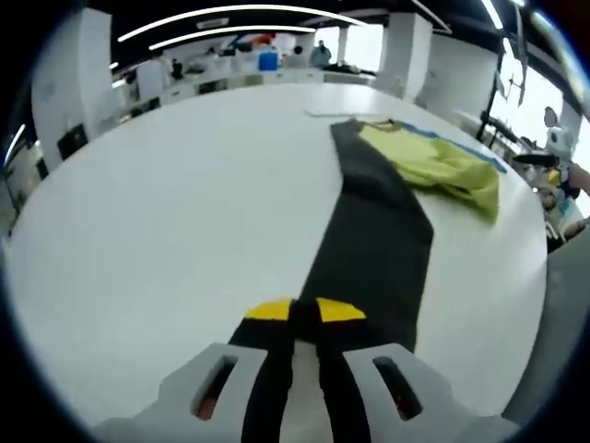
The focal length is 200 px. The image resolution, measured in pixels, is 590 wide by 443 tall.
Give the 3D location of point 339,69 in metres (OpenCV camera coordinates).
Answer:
(0.532, -2.088, 2.184)

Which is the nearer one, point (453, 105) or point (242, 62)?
point (242, 62)

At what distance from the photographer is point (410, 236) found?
0.535ft

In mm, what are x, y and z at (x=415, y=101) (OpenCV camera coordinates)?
(2482, -2533, 3227)

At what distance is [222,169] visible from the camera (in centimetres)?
23.7

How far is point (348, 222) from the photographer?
17.6 cm

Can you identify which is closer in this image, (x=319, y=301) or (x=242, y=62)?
(x=319, y=301)

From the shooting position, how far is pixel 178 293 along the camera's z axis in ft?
0.40

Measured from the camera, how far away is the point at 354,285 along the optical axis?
0.13 m

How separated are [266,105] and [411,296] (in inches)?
21.02

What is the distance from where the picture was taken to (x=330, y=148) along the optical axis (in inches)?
11.29

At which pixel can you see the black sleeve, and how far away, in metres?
(374,240), 0.161 metres

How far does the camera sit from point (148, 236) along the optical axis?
15.5cm

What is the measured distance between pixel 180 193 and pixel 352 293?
8.38 inches

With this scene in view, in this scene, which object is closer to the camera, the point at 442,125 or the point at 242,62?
the point at 442,125

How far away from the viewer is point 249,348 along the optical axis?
0.06m

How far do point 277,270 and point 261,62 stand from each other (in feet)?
8.37

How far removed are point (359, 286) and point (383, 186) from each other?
119 millimetres
